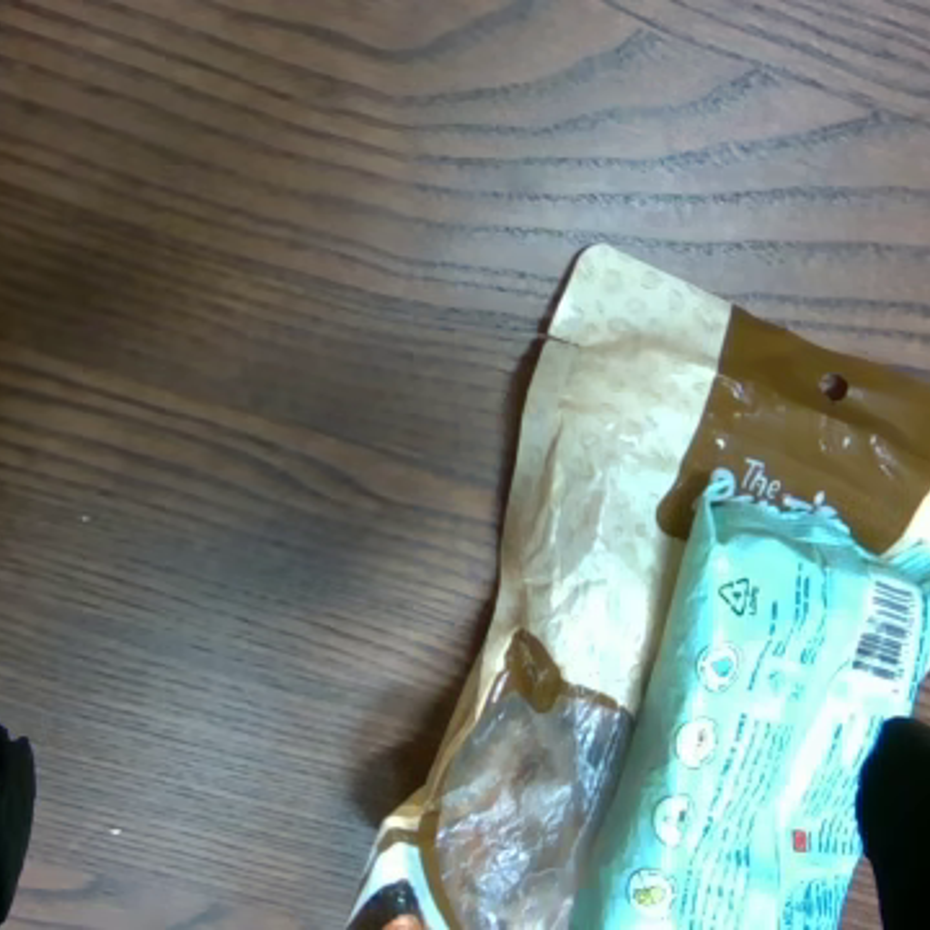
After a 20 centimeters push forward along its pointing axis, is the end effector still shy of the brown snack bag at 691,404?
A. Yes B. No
B
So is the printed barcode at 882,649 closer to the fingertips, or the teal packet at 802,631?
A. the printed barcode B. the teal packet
B
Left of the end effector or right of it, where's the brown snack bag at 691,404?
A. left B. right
B
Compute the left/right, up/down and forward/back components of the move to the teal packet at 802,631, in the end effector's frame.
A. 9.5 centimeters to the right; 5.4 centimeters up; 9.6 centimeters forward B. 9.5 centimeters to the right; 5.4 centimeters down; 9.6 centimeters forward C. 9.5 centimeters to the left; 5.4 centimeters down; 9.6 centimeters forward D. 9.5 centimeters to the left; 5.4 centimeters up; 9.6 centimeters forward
B
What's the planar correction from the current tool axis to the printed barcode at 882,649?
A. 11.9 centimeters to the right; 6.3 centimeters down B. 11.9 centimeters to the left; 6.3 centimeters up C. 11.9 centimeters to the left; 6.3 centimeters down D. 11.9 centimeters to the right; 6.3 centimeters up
A
